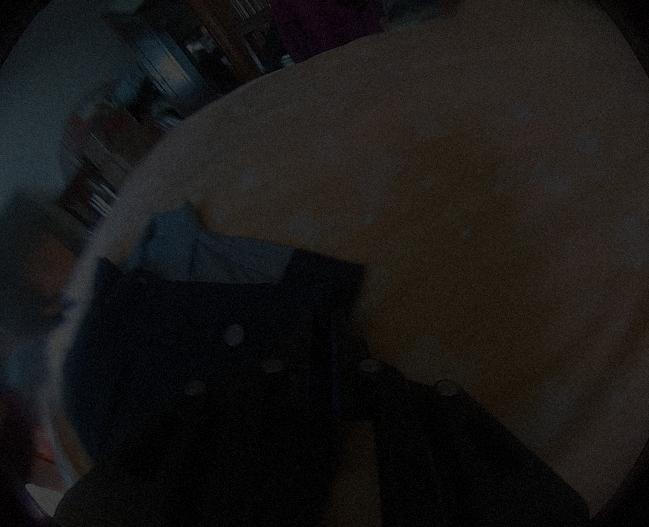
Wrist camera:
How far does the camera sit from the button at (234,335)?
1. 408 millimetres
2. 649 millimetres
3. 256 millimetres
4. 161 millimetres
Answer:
4.
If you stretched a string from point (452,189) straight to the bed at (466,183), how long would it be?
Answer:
13 millimetres
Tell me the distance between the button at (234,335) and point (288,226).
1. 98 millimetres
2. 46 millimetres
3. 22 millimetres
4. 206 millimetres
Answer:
1.
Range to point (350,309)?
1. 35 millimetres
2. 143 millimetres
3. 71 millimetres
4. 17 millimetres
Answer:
2.
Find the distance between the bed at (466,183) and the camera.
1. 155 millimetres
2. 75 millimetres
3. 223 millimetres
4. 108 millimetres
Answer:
1.
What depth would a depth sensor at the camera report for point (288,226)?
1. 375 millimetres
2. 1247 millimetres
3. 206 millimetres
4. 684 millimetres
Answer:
3.
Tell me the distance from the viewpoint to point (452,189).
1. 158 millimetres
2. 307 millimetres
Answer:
1.
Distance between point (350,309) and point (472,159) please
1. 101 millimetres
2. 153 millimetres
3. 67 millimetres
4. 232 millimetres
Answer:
2.
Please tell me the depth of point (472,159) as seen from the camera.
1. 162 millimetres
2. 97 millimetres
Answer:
1.
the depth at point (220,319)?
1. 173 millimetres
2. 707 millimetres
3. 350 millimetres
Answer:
1.
